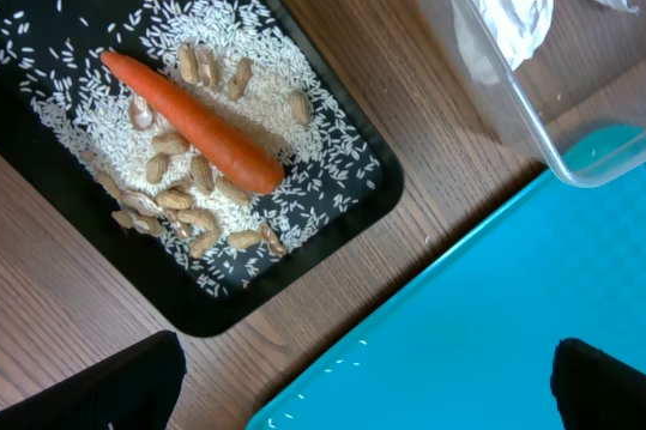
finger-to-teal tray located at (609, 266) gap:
0.29 metres.
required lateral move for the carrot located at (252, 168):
Left.
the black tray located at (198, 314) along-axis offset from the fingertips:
0.15 metres.
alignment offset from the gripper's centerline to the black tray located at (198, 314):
Left: 0.12 metres, down: 0.12 metres.
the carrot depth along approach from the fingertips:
0.17 metres.
